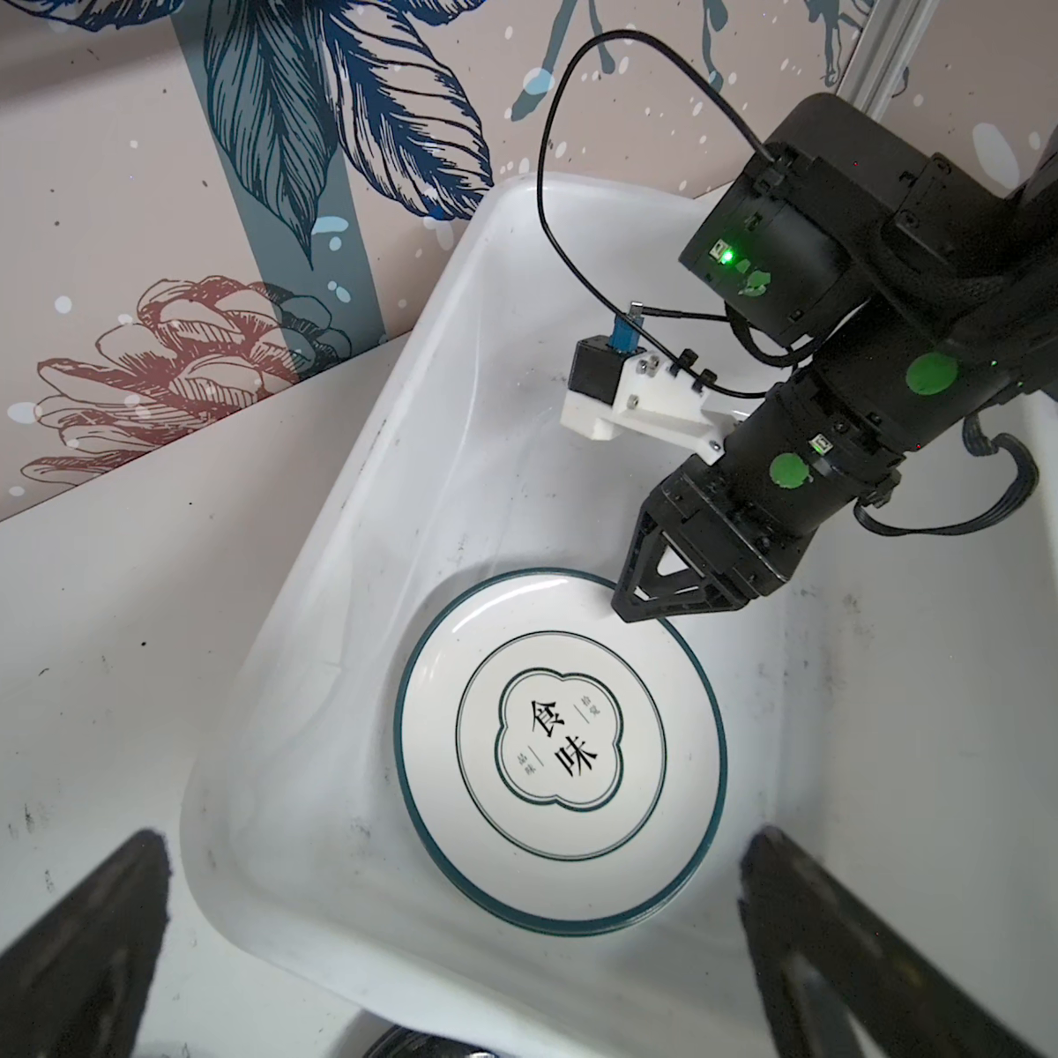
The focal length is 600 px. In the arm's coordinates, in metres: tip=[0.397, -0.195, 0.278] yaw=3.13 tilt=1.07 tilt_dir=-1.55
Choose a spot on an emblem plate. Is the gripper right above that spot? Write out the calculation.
Emblem plate: at (561, 753)
Where the gripper would land: (469, 924)
Offset right in the picture ≈ 0.054 m
Offset up in the picture ≈ 0.076 m
Picture right, in the arm's axes = (cos(yaw), sin(yaw)) = (cos(3.13), sin(3.13)) = (-1.000, 0.012)
Picture up, in the arm's axes = (-sin(yaw), cos(yaw)) = (-0.012, -1.000)
Move = offset right * picture right + offset up * picture up = 0.054 * (-1.000, 0.012) + 0.076 * (-0.012, -1.000) = (-0.055, -0.075) m
Goal = tip + move = (0.397, -0.195) + (-0.055, -0.075) = (0.342, -0.270) m
Length of the move = sqrt((-0.055)^2 + (-0.075)^2) = 0.093 m
Lined up (within 0.02 m)? 0.093 >= 0.02, so no
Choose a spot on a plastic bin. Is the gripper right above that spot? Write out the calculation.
Plastic bin: at (306, 641)
Where the gripper would land: (469, 924)
Offset right in the picture ≈ -0.063 m
Offset up in the picture ≈ 0.088 m
Picture right, in the arm's axes = (cos(yaw), sin(yaw)) = (cos(3.13), sin(3.13)) = (-1.000, 0.012)
Picture up, in the arm's axes = (-sin(yaw), cos(yaw)) = (-0.012, -1.000)
Move = offset right * picture right + offset up * picture up = -0.063 * (-1.000, 0.012) + 0.088 * (-0.012, -1.000) = (0.062, -0.089) m
Goal = tip + move = (0.397, -0.195) + (0.062, -0.089) = (0.459, -0.284) m
Length of the move = sqrt(0.062^2 + (-0.089)^2) = 0.108 m
Lined up (within 0.02 m)? 0.108 >= 0.02, so no
